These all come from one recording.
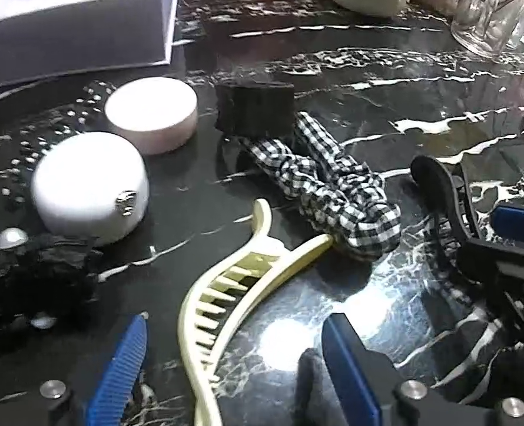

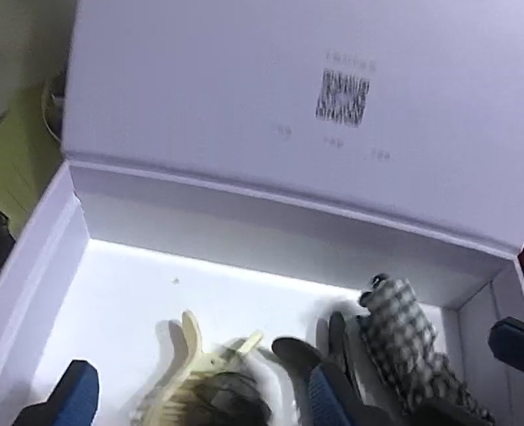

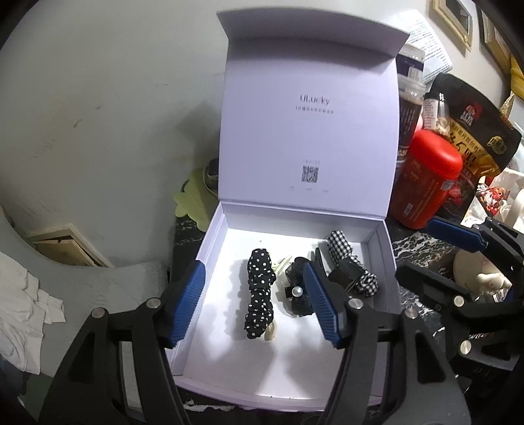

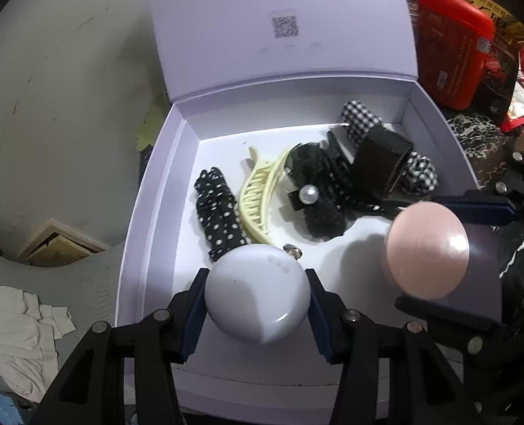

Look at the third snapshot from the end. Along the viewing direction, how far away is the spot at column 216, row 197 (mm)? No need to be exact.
Depth: 171 mm.
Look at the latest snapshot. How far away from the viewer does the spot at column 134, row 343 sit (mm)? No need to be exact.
Looks like 59 mm.
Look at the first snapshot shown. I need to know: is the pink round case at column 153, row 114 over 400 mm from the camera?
No
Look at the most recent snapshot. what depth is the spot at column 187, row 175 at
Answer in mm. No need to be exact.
Close to 192 mm.
